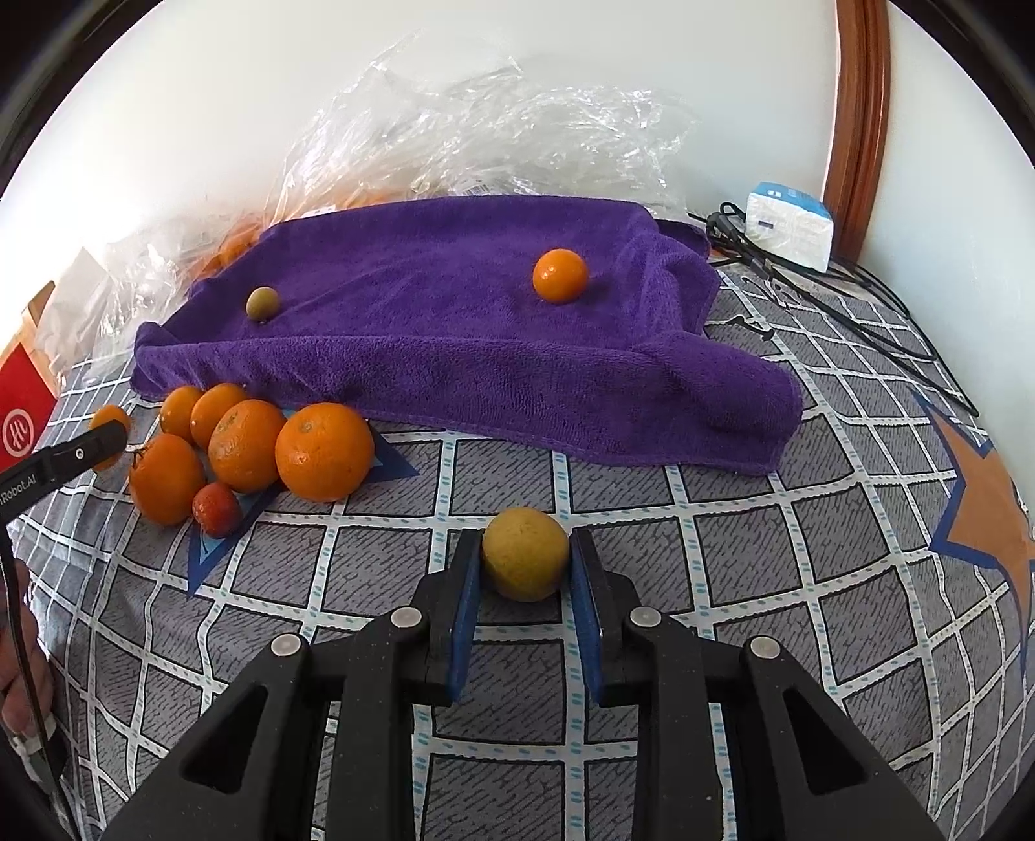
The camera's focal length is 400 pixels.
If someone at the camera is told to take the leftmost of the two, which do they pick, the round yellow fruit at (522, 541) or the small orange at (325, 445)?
the small orange

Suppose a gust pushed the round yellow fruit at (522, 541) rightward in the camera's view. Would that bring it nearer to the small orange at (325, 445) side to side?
no

